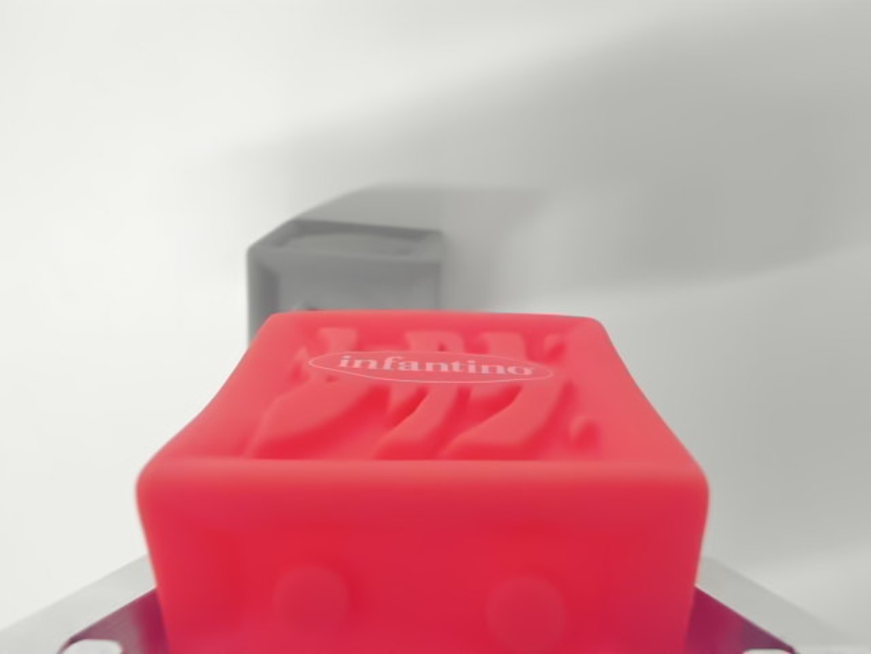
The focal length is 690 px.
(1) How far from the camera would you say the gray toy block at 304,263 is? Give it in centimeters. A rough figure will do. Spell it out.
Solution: nineteen centimetres
